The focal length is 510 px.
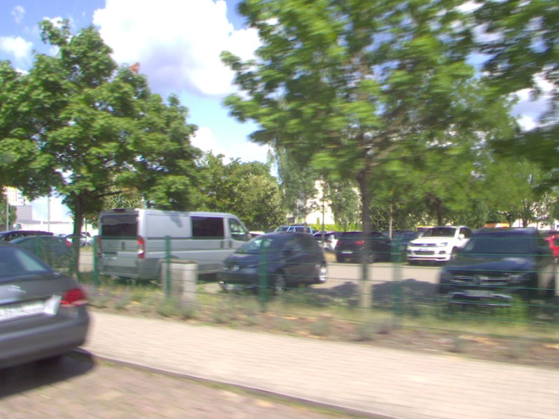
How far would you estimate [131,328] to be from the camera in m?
7.44

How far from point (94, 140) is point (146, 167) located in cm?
297

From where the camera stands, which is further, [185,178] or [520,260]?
[185,178]

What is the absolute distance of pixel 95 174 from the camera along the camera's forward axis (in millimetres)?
13805

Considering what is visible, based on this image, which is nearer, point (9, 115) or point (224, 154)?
point (9, 115)

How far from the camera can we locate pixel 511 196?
22.3 metres

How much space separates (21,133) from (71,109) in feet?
4.40

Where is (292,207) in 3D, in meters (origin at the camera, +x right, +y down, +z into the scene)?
(0.70, -0.10, 26.31)

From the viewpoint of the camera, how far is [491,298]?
7.55 meters

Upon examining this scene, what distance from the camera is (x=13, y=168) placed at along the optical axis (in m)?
14.0

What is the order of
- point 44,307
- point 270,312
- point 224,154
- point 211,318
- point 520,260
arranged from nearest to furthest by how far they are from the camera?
point 44,307 < point 520,260 < point 211,318 < point 270,312 < point 224,154

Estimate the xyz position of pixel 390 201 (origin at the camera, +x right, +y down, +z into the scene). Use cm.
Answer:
(506, -34, 2288)

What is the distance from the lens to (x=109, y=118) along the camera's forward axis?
42.8ft

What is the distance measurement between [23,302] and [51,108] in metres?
9.37

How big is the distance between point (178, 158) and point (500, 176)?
13442 millimetres

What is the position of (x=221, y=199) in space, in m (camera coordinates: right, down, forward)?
(-3.83, -0.61, 35.09)

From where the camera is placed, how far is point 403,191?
22.7 metres

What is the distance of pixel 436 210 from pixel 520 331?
58.6ft

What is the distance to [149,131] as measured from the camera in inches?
663

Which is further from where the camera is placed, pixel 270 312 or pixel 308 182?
pixel 308 182

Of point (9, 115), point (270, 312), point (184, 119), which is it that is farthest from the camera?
point (184, 119)

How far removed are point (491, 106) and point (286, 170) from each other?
897 inches

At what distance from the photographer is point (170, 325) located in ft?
25.1
